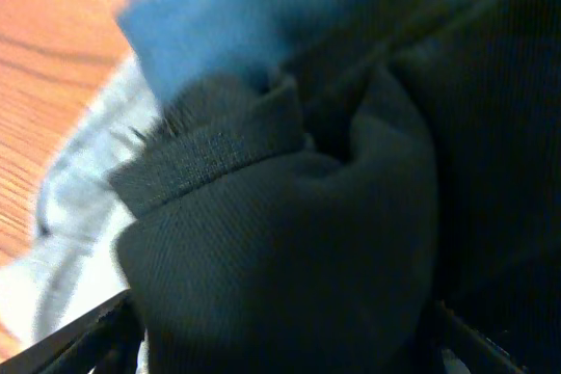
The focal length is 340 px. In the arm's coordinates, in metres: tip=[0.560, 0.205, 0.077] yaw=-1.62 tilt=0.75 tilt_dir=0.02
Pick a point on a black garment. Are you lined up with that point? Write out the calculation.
Black garment: at (288, 217)
Spot straight below the gripper: (276, 307)
Error right in the picture ≈ 0.004 m
Error up in the picture ≈ 0.019 m
Picture right, in the arm's axes = (cos(yaw), sin(yaw)) = (cos(-1.62), sin(-1.62)) = (-0.049, -0.999)
Picture up, in the arm's axes = (-sin(yaw), cos(yaw)) = (0.999, -0.049)
Move = error right · picture right + error up · picture up = 0.004 · (-0.049, -0.999) + 0.019 · (0.999, -0.049) = (0.019, -0.005) m
New position = tip + move = (0.560, 0.205) + (0.019, -0.005) = (0.579, 0.200) m
Length of the move = √(0.019² + (-0.005)²) = 0.01965 m
Lined up (within 0.02 m)? 0.01965 < 0.02, so yes
